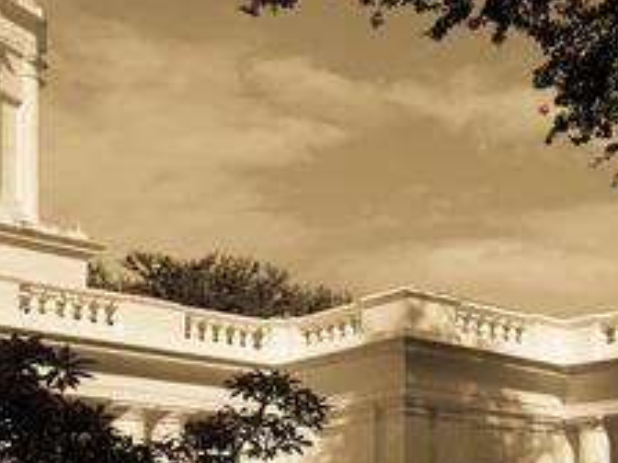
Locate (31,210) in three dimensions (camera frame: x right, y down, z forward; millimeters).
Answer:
(-5146, -412, 28927)

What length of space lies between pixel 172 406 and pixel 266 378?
53.2 ft

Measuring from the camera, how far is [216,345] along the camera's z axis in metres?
28.0

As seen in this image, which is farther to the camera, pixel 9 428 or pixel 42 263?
pixel 42 263

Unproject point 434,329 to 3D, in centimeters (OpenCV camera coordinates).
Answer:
(222, 172, 2671)

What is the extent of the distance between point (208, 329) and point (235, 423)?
56.0ft

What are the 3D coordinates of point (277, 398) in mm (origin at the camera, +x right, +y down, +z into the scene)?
(-229, 1252, 11605)

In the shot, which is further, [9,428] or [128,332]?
[128,332]

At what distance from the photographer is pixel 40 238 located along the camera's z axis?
1113 inches

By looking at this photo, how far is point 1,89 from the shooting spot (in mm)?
28670

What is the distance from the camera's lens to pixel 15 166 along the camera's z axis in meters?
29.1

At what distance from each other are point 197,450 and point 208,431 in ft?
1.87

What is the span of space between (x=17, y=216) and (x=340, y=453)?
731cm

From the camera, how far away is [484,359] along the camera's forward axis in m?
27.0

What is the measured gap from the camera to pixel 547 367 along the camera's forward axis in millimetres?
27998

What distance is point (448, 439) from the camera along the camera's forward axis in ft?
87.5

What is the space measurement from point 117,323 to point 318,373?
3.80 m

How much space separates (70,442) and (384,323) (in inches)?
677

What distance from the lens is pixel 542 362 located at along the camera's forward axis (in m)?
27.8

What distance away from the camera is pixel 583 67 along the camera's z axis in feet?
46.9
